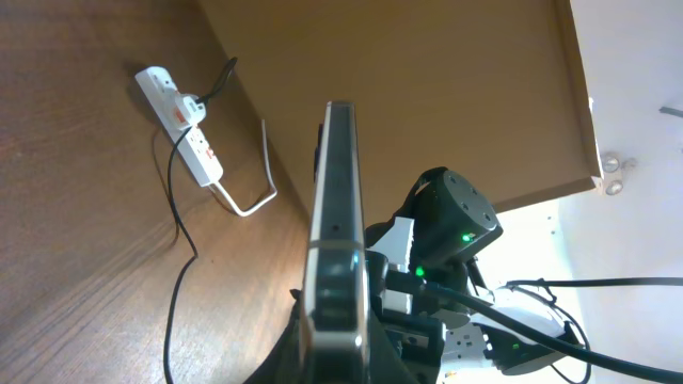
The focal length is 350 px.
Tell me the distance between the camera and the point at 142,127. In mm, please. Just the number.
519

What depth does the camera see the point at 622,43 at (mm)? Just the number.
2054

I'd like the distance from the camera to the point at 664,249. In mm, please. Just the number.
2382

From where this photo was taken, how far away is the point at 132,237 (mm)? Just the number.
432

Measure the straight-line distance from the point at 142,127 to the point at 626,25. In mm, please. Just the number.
2636

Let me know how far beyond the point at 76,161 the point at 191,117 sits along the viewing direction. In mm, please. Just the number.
152

